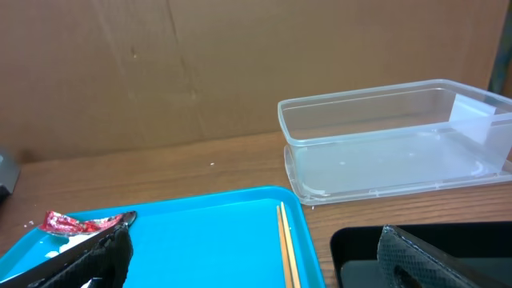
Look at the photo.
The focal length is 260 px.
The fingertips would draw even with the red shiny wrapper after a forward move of 21.2cm.
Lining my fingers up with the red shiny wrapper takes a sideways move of 27.9cm to the left.
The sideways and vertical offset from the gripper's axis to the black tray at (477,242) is 22.2cm to the right and 12.6cm down.
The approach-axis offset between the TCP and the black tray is 12.2cm.
